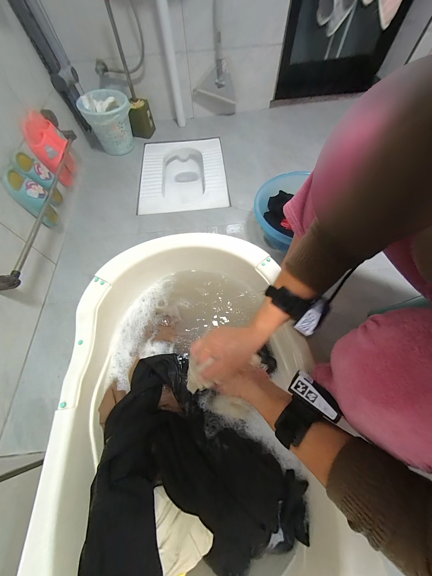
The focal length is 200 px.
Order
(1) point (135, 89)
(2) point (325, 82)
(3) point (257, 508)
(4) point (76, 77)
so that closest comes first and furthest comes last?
(3) point (257, 508) → (4) point (76, 77) → (1) point (135, 89) → (2) point (325, 82)

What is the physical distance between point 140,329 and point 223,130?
1.252 metres

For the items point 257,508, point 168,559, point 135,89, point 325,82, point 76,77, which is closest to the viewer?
point 168,559

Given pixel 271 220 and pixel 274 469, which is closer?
pixel 274 469

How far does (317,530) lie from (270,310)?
0.382 meters

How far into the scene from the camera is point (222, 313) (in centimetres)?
57.2

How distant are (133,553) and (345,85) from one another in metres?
2.371

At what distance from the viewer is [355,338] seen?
0.245m

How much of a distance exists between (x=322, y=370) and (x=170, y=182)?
121.2 cm

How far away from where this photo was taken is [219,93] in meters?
1.143

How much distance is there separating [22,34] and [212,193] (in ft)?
2.961

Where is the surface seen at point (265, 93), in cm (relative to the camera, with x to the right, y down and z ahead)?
(29.4, -116.5, 121.2)

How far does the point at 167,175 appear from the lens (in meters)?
1.199

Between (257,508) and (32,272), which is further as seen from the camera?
(32,272)

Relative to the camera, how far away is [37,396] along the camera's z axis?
1.912ft

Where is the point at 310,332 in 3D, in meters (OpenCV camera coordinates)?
(0.149, 0.071, 0.319)

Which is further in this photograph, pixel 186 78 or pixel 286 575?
pixel 186 78

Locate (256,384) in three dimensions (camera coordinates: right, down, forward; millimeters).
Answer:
(65, 155, 326)

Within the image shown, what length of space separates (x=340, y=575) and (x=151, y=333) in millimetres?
528

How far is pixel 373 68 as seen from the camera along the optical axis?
1.338 meters

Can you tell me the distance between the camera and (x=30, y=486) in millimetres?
378

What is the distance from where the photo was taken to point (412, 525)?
0.181 metres

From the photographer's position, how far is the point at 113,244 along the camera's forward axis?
0.861m
